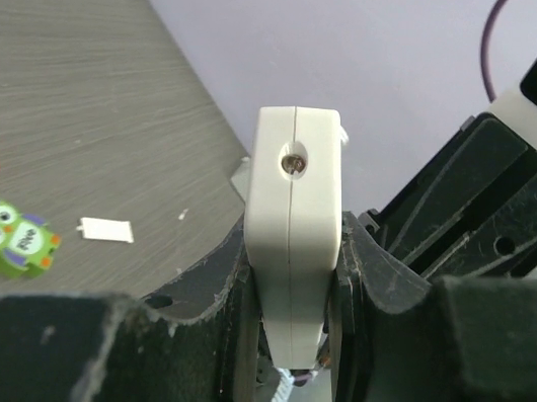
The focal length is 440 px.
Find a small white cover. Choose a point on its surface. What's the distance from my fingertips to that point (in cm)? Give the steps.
Where the fingertips would meet: at (299, 214), depth ~ 14.9 cm
Small white cover: at (105, 230), depth ~ 47.4 cm
Ahead = object depth - fingertip depth = 47.4 - 14.9 = 32.5 cm
Right of the fingertips ~ -21.8 cm
Down from the fingertips ~ 5.8 cm
Straight-line distance = sqrt(ahead**2 + right**2 + down**2) = sqrt(32.5**2 + (-21.8)**2 + 5.8**2) = 39.6 cm
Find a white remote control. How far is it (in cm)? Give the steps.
Pixel: (295, 210)
Edges: (244, 235), (339, 241)
Size in the image = sqrt((339 - 244)**2 + (241 - 235)**2) = 95 px
Real size ~ 2.0 cm
Depth = focal length * real size / size in the image = 440 * 2.0 / 95 = 9.3 cm
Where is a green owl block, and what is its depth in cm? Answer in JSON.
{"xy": [8, 235], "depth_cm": 36.3}
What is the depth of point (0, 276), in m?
0.358
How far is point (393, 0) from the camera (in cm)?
77.8
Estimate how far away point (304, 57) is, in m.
0.836
